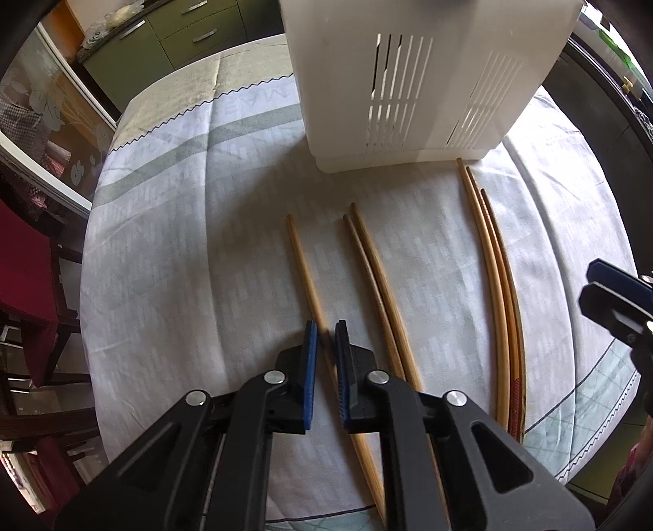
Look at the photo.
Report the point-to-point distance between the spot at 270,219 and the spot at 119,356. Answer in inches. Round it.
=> 6 inches
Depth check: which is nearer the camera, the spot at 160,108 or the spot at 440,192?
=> the spot at 440,192
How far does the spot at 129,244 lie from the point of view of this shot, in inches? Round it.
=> 6 inches
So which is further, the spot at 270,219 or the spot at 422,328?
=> the spot at 270,219
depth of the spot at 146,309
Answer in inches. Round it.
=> 5 inches
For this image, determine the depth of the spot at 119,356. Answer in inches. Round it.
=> 5 inches
